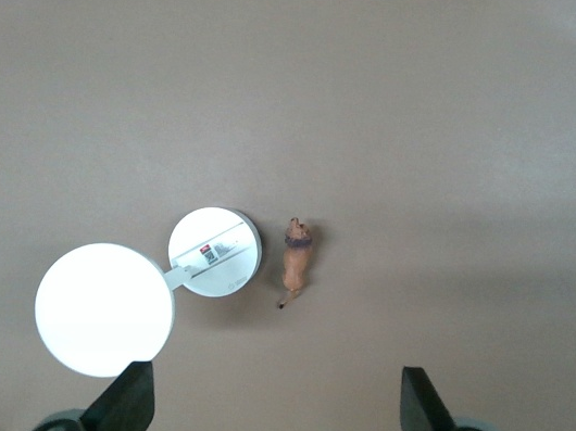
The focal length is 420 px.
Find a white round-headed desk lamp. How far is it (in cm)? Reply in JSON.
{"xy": [103, 298], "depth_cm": 36.3}
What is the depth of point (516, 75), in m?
0.54
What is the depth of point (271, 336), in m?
0.59
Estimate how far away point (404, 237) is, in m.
0.57
